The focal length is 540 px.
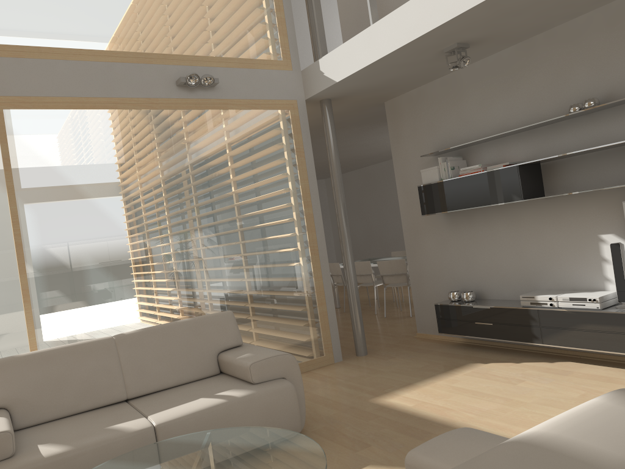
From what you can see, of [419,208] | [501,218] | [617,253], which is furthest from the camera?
[419,208]

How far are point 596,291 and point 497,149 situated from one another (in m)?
1.51

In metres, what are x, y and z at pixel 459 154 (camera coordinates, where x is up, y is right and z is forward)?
(0.79, 1.45, 5.35)

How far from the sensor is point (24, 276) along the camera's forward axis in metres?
4.09

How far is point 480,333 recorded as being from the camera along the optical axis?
16.4 feet

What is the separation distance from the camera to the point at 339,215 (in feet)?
18.5

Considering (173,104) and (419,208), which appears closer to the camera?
(173,104)

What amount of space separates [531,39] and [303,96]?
7.18 ft

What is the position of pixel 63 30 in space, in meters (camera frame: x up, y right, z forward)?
(1.65, -2.01, 4.37)

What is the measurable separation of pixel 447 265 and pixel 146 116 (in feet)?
10.8

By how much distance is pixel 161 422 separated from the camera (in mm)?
3030

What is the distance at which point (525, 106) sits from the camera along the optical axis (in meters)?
4.66

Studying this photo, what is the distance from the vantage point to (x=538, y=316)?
14.7 feet

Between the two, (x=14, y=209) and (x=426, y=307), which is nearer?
(x=14, y=209)

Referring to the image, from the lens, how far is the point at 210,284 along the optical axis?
487cm

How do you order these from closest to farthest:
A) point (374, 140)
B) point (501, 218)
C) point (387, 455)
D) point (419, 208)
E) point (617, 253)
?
point (387, 455), point (617, 253), point (501, 218), point (419, 208), point (374, 140)

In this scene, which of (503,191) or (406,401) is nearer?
(406,401)

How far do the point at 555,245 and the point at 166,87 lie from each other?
3.63 metres

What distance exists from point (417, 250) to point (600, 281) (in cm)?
206

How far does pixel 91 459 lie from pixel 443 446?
193 centimetres

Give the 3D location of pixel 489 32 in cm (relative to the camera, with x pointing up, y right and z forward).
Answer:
(159, 139, 424)

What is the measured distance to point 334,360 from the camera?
550cm

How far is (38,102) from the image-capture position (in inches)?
167
